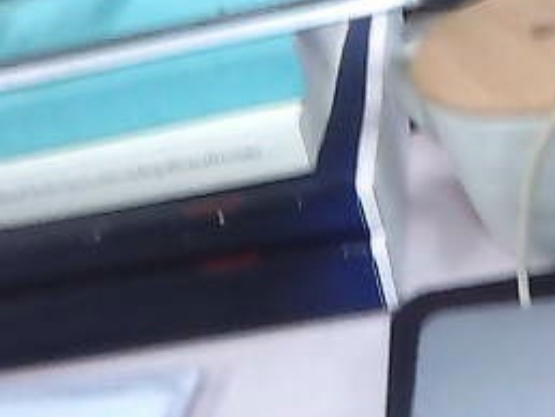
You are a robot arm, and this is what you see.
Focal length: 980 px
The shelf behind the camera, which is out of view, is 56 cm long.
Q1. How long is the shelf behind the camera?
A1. 56 cm

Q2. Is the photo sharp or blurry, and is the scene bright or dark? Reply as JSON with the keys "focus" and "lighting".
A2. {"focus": "blurry", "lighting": "bright"}

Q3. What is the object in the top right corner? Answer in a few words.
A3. A pale container with a tan top

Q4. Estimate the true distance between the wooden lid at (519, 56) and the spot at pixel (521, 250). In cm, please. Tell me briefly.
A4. About 7.3 cm apart.

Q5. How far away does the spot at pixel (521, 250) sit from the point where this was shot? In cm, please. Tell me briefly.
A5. The spot at pixel (521, 250) sits about 36.0 cm away.

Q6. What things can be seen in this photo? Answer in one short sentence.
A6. There is a dark blue holder or box with teal and white items, a pale container with a tan top, a pale cord, and part of a black-edged grey panel on a light surface.

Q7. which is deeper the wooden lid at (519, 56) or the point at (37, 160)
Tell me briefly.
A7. The farther one is the point at (37, 160).

